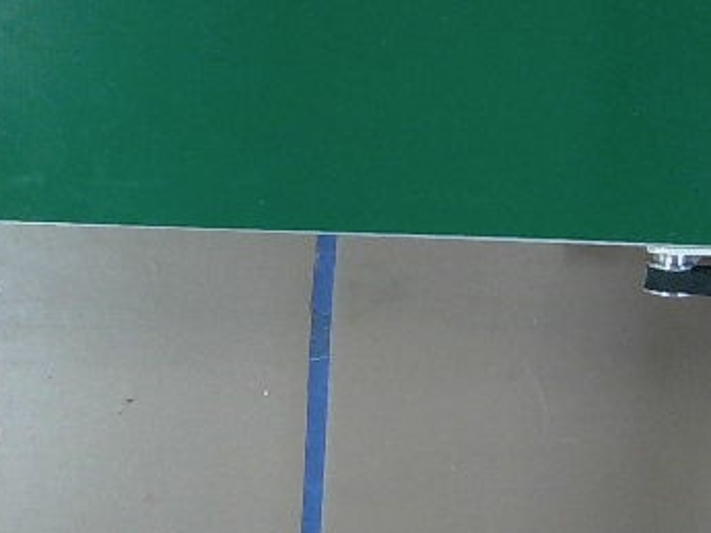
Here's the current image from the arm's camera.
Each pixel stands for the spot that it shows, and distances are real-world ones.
[request] Please estimate how far pixel (637, 445) lies from pixel (81, 161).
[reply] 31.2 centimetres
[request] Pixel (38, 414) and pixel (709, 499): distance?
[reply] 34.6 centimetres
[request] Length of the straight line joining pixel (520, 373) and pixel (71, 330)?
[reply] 22.5 centimetres
[request] Estimate the distance from the camera to pixel (637, 445).
[reply] 50.2 centimetres
